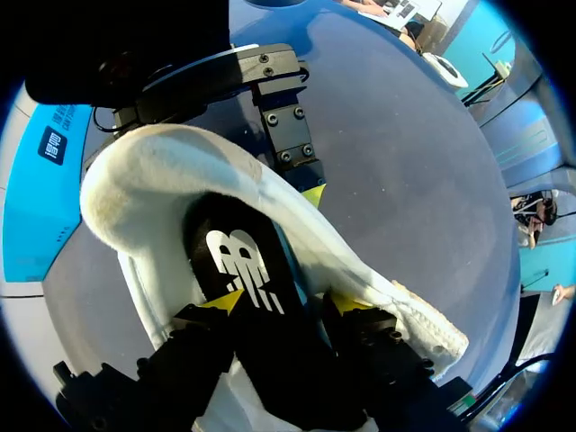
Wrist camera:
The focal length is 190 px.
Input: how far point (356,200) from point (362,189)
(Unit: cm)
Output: 1.1
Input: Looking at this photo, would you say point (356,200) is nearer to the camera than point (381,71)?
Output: yes
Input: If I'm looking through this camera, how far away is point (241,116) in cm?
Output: 15.8
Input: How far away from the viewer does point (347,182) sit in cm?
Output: 15.2
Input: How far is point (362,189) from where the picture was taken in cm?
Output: 15.1
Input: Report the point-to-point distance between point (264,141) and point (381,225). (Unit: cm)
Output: 12.3
